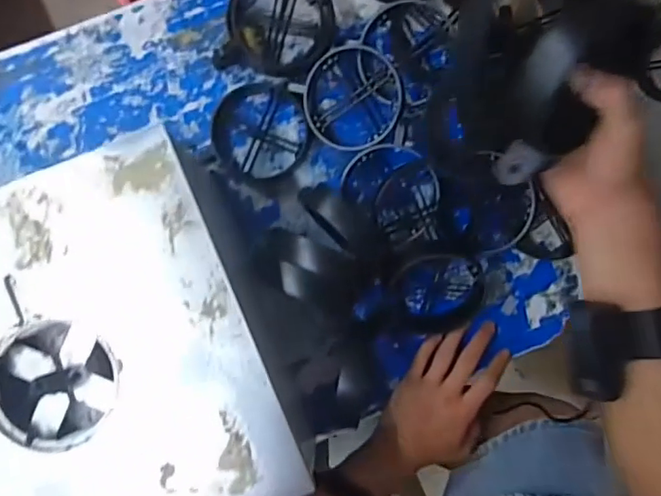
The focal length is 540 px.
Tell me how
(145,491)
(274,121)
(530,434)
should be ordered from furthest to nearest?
1. (274,121)
2. (530,434)
3. (145,491)

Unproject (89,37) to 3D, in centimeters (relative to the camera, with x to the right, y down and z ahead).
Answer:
(-25.3, -22.0, 58.4)

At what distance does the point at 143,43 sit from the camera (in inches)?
23.01

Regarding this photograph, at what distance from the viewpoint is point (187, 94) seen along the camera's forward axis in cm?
58.3

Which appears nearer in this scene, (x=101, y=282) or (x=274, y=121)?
(x=101, y=282)

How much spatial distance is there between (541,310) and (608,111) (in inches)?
10.90

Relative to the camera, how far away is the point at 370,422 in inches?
21.53

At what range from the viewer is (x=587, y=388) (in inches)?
14.75

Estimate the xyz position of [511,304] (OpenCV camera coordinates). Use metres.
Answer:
(0.193, 0.061, 0.564)

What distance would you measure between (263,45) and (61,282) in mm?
323

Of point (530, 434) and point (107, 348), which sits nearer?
point (107, 348)

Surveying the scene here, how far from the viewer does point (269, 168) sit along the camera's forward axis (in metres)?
0.57

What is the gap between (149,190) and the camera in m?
0.41

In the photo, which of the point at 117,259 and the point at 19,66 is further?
the point at 19,66

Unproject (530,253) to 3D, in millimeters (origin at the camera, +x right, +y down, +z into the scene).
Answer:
(214, 7, 569)

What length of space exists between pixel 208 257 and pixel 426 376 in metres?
0.26

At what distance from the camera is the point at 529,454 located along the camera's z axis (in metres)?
0.51

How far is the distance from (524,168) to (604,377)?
0.15 metres

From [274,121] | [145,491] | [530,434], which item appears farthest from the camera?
[274,121]

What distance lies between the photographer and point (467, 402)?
1.739 ft

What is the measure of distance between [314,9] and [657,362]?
0.46 metres

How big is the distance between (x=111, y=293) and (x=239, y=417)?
0.442 ft

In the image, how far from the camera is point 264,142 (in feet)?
1.89
